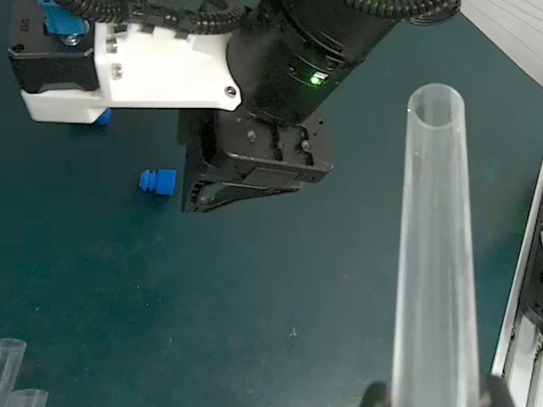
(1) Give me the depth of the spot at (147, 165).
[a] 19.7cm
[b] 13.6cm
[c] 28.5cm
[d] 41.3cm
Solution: d
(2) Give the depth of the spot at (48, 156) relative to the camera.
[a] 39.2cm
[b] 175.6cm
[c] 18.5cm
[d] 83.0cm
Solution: a
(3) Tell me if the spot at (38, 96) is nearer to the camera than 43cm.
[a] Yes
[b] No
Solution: a
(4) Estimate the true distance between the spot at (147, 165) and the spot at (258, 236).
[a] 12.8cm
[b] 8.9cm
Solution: b
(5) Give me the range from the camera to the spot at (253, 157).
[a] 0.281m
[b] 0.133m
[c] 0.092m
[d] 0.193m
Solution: a
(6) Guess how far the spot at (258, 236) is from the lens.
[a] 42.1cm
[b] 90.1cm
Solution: a
